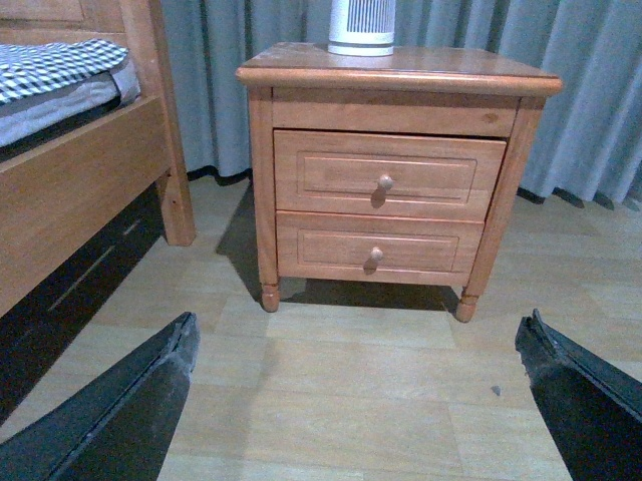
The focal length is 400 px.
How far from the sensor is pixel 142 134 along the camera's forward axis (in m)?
0.741

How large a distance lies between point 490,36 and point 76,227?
1.046 metres

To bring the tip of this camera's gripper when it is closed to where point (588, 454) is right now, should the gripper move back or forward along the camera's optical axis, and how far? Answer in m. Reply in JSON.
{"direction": "back", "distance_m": 0.023}

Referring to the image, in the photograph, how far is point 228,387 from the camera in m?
0.672

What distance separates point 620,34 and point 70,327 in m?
1.500

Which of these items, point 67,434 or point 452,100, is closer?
point 67,434

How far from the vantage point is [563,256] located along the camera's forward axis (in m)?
1.056

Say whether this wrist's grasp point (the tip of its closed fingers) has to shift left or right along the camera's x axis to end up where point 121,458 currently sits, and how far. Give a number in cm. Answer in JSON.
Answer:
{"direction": "left", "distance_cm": 4.4}

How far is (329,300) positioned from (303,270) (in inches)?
5.44

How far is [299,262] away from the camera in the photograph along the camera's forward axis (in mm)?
764

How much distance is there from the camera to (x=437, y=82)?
558 mm

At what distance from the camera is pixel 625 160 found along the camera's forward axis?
47.71 inches

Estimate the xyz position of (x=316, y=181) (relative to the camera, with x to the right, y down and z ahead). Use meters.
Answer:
(-0.007, -0.108, 0.673)

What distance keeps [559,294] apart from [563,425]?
3.171 feet

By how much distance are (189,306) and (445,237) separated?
0.535m

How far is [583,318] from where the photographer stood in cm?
84.0

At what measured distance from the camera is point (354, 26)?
68.9cm

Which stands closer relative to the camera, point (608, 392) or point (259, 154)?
point (608, 392)

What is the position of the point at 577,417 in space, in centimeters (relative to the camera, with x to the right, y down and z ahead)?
(5.2, 3.5, 8.1)

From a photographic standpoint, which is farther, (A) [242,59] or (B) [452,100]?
(A) [242,59]

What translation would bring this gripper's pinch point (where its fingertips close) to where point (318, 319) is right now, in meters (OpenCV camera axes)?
(-0.013, 0.128, 0.723)

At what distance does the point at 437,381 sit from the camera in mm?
694

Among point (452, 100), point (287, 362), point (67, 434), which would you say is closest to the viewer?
point (67, 434)

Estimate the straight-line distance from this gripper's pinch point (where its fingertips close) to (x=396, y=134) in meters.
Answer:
0.569

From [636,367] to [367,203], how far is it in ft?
1.898

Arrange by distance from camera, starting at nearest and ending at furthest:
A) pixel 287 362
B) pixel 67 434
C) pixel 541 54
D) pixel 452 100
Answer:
pixel 67 434
pixel 452 100
pixel 287 362
pixel 541 54

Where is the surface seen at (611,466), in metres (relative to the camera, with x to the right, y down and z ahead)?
(0.054, 0.041, 0.073)
